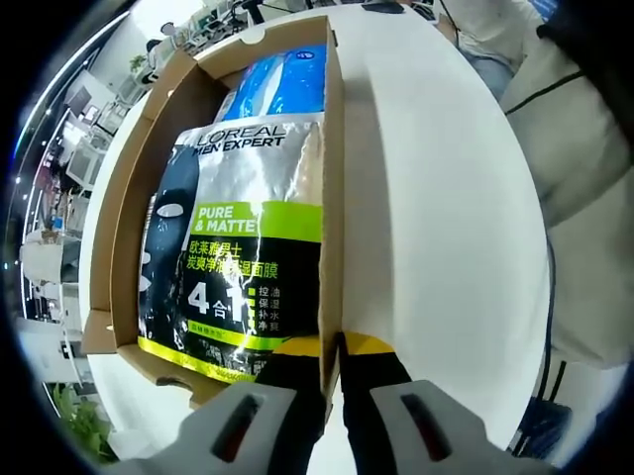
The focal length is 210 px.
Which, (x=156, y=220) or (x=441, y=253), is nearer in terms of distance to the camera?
(x=156, y=220)

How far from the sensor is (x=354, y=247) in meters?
0.15

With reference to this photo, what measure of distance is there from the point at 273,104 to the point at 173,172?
8.1 centimetres

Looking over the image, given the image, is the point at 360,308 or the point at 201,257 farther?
the point at 360,308

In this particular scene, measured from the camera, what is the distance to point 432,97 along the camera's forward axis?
16.3cm

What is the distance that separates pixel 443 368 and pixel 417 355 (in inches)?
1.02

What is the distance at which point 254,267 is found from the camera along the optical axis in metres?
0.09

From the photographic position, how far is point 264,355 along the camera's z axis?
0.08 m

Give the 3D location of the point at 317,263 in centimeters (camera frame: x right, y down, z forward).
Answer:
(-0.5, 1.0, 9.5)

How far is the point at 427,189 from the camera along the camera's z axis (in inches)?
5.77

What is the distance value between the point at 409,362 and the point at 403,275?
66 millimetres

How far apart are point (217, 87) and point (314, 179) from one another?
20.1 centimetres

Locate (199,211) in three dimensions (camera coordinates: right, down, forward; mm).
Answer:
(-70, -16, 97)

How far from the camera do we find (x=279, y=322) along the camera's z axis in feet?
0.29

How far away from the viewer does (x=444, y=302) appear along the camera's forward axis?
5.05 inches

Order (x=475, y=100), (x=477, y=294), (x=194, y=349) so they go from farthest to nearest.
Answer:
1. (x=475, y=100)
2. (x=477, y=294)
3. (x=194, y=349)

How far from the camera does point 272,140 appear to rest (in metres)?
0.10
